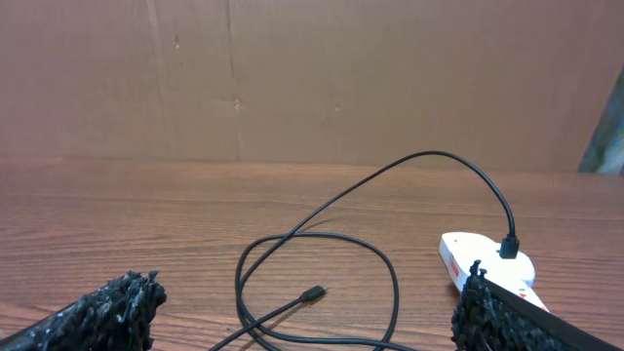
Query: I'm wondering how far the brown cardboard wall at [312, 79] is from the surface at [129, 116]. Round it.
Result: 37 cm
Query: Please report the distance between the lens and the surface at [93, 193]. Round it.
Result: 53 cm
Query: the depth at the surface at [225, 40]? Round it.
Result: 56 cm
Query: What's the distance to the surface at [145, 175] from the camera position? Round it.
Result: 59 cm
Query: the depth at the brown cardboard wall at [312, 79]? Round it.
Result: 57 cm
